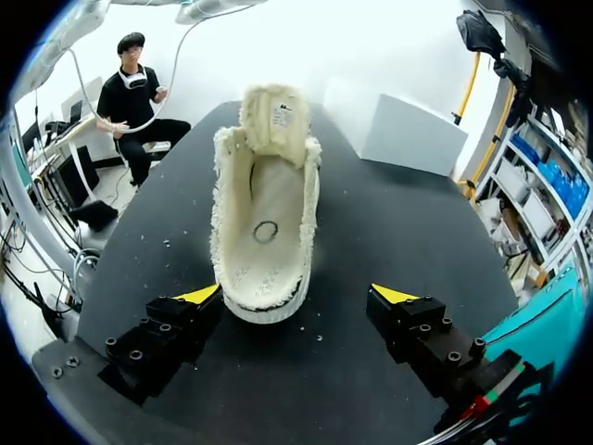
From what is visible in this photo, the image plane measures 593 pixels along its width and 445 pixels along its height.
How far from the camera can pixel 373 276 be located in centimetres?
18.7

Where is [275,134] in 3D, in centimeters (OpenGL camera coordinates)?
(-2.3, 8.9, -19.1)

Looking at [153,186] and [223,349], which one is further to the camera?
[153,186]

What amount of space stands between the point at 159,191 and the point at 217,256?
18.6cm

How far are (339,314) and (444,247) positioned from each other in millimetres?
197

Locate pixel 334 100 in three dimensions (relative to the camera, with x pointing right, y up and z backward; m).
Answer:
(0.107, 0.343, -0.481)

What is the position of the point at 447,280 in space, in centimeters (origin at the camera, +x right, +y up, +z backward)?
(19.3, -7.8, -19.0)

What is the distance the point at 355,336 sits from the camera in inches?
5.66

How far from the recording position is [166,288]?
0.473ft

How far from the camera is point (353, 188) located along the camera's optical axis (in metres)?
0.29

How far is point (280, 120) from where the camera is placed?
18.0 cm

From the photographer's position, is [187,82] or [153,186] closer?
[153,186]

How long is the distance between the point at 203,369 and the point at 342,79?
1.992 ft

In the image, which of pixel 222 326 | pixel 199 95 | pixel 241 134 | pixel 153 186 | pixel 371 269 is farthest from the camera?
pixel 199 95

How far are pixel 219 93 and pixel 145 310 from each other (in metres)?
1.55

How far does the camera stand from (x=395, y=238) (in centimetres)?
22.7

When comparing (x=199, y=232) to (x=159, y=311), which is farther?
(x=199, y=232)

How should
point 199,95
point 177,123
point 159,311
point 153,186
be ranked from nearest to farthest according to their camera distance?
1. point 159,311
2. point 153,186
3. point 177,123
4. point 199,95

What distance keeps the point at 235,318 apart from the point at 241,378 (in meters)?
0.05

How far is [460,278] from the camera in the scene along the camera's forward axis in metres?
0.19

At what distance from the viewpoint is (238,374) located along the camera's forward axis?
11.1 cm

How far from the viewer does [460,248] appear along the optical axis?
231 millimetres

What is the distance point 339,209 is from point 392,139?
0.21 m
